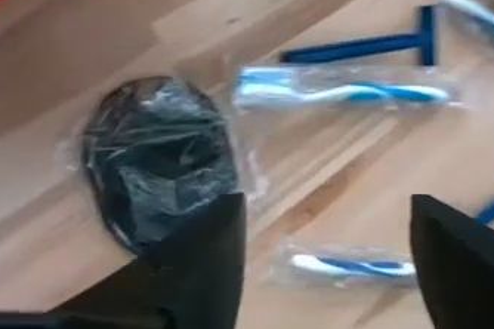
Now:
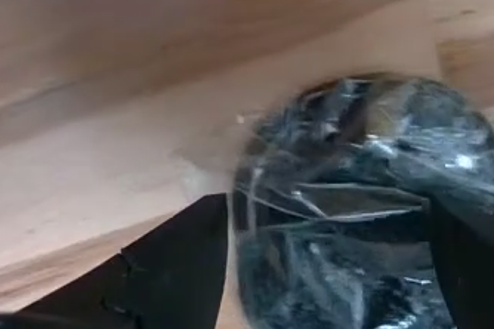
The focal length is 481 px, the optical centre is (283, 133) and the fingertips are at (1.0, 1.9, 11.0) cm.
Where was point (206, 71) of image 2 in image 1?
[56, 101]
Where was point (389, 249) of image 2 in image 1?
[179, 165]
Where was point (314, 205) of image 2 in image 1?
[125, 142]
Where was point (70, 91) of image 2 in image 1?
out of view
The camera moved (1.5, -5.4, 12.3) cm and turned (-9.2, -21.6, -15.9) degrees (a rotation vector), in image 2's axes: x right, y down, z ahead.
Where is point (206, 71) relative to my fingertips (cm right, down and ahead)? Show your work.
In image 1: (56, 101)
Lens distortion: small
Corrected for the turn = (56, 101) rotated by (9.2, 21.6, 15.9) degrees = (273, -5)
Shift in y = -5 - 71 = -76 px
Pixels from centre = -5 - 133 = -138 px
Depth = (focal length · move down - pixels from centre · move ahead) / shift = (481 · (-5.4) - (-138) · 12.3) / (-76) = (-2597.4 - (-1697.4)) / (-76) = -900 / (-76) = 11.8 cm
Right of the camera = (x - centre x) · depth / focal length = (206 - 283) · 11.8 / 481 = -1.9 cm
Down from the camera = (y - centre y) · depth / focal length = (71 - 133) · 11.8 / 481 = -1.5 cm
Offset = (right, down, depth) - fingertips = (-1.9, -1.5, 11.8) - (1.0, 1.9, 11.0) = (-2.9, -3.4, 0.8) cm
Would the fingertips close on that exact spot? no
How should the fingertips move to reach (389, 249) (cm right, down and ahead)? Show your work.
In image 1: (179, 165)
Lens distortion: small
Corrected for the turn = (179, 165) rotated by (9.2, 21.6, 15.9) degrees = (367, 83)
Shift in y = 83 - 249 = -166 px
Pixels from centre = 83 - 133 = -50 px
Depth = (focal length · move down - pixels from centre · move ahead) / shift = (481 · (-5.4) - (-50) · 12.3) / (-166) = (-2597.4 - (-615)) / (-166) = -1982.4 / (-166) = 11.9 cm
Right of the camera = (x - centre x) · depth / focal length = (389 - 283) · 11.9 / 481 = 2.6 cm
Down from the camera = (y - centre y) · depth / focal length = (249 - 133) · 11.9 / 481 = 2.9 cm
Offset = (right, down, depth) - fingertips = (2.6, 2.9, 11.9) - (1.0, 1.9, 11.0) = (1.6, 1.0, 0.9) cm
Would the fingertips close on that exact spot? maybe
